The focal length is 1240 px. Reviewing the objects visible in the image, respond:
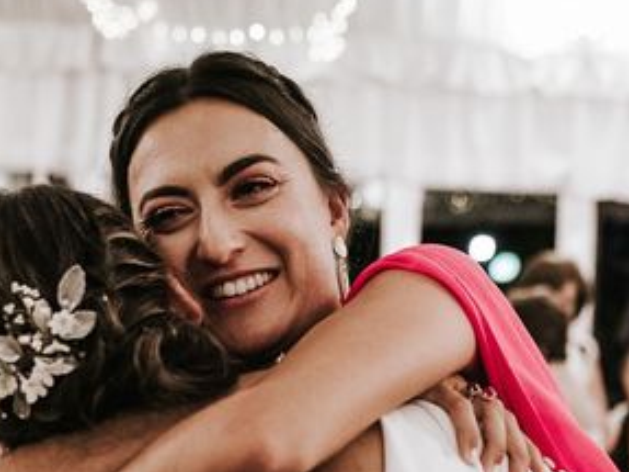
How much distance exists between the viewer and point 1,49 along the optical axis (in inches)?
240

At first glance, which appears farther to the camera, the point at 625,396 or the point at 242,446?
the point at 625,396

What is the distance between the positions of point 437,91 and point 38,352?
5291mm

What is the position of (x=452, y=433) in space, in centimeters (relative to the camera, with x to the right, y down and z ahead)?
(12, 17, 103)

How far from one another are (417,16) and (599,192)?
126 cm

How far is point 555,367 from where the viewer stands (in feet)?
12.3

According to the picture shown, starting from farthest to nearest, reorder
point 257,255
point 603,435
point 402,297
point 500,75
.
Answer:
1. point 500,75
2. point 603,435
3. point 257,255
4. point 402,297

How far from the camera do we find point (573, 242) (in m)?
6.45

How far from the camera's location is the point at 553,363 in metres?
3.70

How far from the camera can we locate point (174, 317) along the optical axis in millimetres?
1063

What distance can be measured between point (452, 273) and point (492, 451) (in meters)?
0.19

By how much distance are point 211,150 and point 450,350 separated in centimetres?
35

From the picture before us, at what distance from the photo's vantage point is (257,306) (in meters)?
1.31

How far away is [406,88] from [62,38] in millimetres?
1681

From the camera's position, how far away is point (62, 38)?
6087 millimetres

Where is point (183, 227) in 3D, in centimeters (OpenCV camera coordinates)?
(-13, -1, 128)

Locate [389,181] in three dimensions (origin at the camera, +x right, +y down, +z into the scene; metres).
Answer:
(0.37, -0.27, 6.23)

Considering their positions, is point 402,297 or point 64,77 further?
point 64,77

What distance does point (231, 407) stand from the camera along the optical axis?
95cm

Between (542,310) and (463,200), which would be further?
(463,200)

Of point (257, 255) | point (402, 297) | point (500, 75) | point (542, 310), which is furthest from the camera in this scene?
point (500, 75)

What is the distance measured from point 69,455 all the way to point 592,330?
586 cm

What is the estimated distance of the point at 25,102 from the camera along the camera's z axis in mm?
6178
